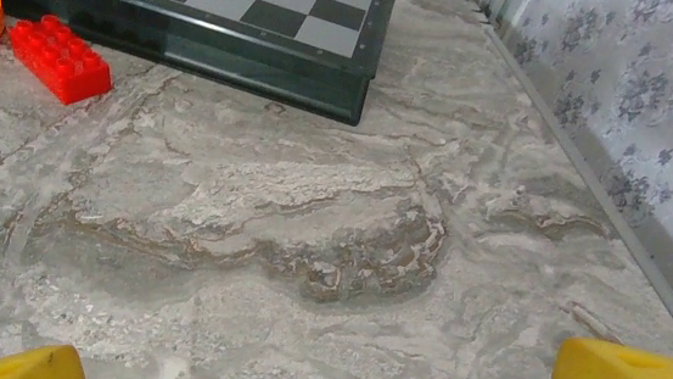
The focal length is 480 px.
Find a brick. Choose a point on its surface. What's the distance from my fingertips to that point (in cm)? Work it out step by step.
Where the fingertips would meet: pixel (319, 365), depth ≈ 9.3 cm
Brick: pixel (60, 59), depth ≈ 27.8 cm
Ahead = object depth - fingertip depth = 27.8 - 9.3 = 18.5 cm
Right of the fingertips ≈ -15.1 cm
Down from the fingertips ≈ -11.0 cm
Distance = √(ahead² + right² + down²) = √(18.5² + (-15.1)² + (-11.0)²) = 26.3 cm
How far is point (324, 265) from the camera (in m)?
0.248
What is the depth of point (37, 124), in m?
0.271
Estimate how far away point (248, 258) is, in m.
0.241
